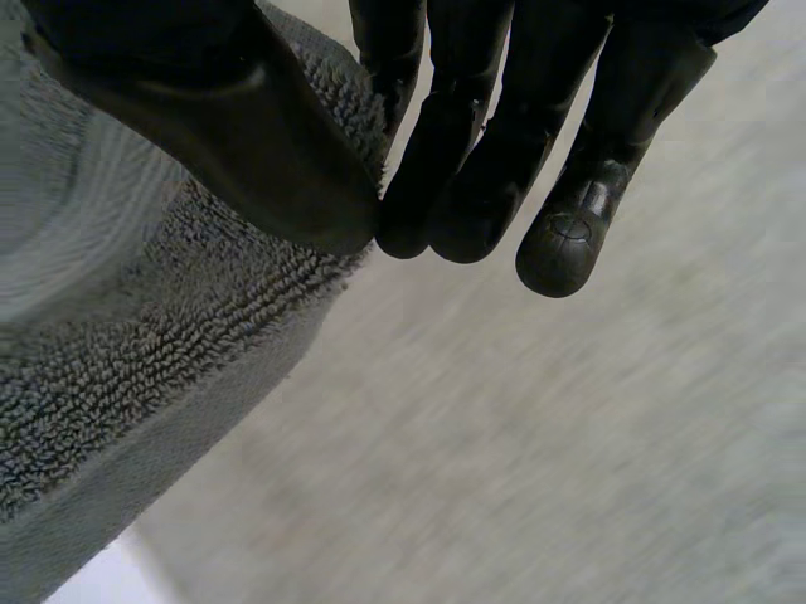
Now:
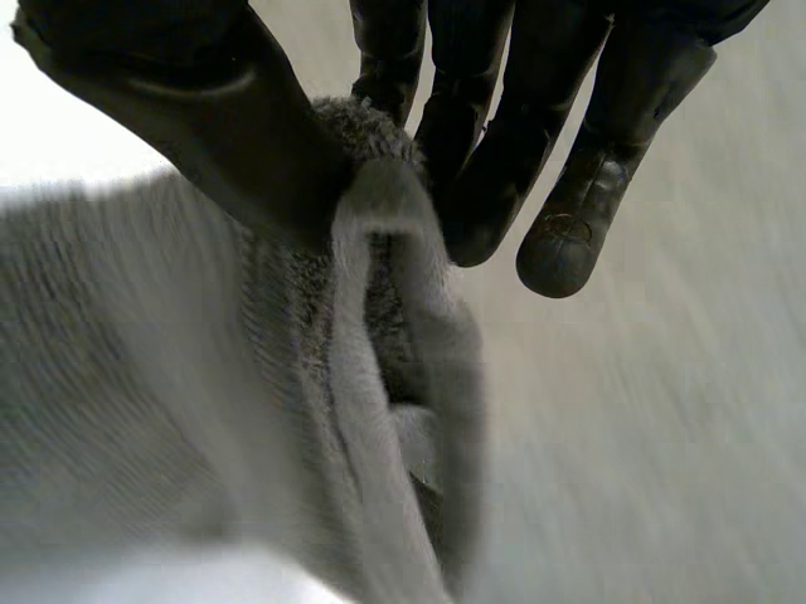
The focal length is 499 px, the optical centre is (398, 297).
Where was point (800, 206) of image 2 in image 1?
[587, 455]
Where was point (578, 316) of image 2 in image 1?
[404, 583]
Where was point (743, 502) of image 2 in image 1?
out of view
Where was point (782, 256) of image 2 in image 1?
[584, 503]
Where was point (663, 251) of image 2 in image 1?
[477, 505]
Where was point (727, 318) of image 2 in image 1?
[549, 572]
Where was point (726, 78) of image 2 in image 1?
[504, 341]
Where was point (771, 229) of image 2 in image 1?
[569, 477]
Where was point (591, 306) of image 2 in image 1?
[415, 571]
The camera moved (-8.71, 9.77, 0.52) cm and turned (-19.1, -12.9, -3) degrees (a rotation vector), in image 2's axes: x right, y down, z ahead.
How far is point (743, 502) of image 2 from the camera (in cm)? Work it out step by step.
In image 1: out of view, so can't triangulate
Estimated depth ≈ 56.3 cm
